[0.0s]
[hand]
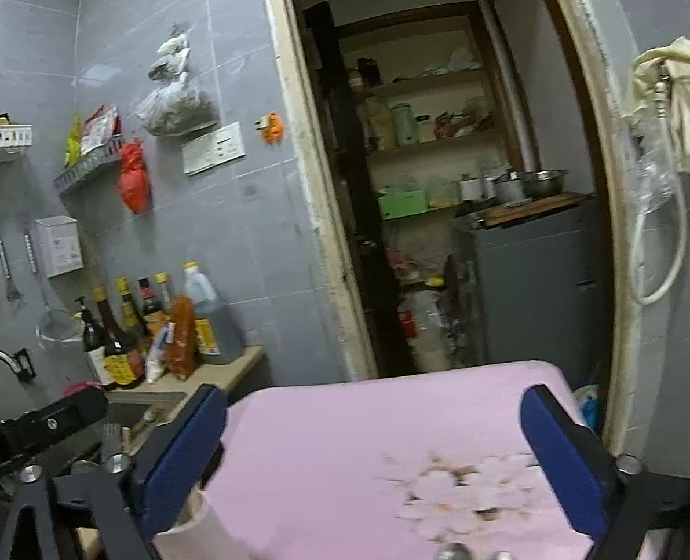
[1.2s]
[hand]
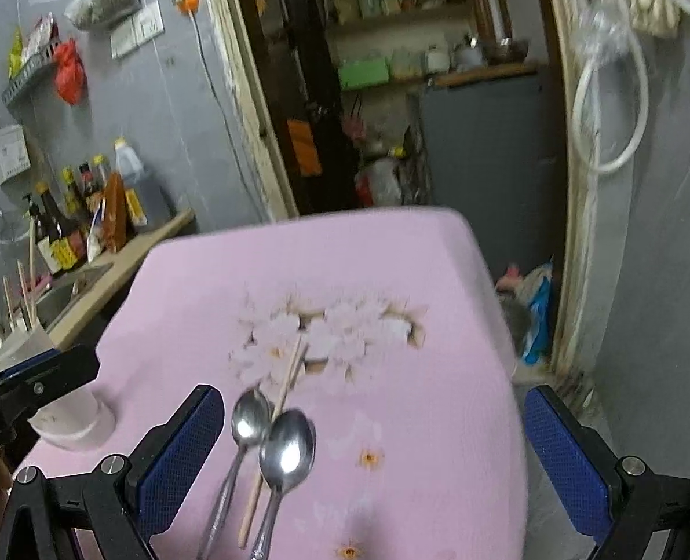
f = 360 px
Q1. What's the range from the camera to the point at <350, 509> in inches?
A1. 7.0 inches

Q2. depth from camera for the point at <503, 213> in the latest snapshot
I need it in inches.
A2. 43.1 inches

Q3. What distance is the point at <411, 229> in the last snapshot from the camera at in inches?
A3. 17.4 inches

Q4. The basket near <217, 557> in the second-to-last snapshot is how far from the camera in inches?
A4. 8.2 inches

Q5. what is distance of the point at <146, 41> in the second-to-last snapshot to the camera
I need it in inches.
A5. 28.9 inches

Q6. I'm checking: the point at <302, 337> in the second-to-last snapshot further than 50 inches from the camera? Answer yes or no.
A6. no

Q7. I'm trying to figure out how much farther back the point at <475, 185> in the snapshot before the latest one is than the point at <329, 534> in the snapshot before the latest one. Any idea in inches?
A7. 59.7 inches

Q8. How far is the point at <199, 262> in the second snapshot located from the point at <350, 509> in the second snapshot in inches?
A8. 16.3 inches

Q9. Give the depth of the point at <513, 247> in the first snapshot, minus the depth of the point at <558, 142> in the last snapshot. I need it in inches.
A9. 13.7 inches

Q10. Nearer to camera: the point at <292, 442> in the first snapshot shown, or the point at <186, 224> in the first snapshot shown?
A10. the point at <292, 442> in the first snapshot shown

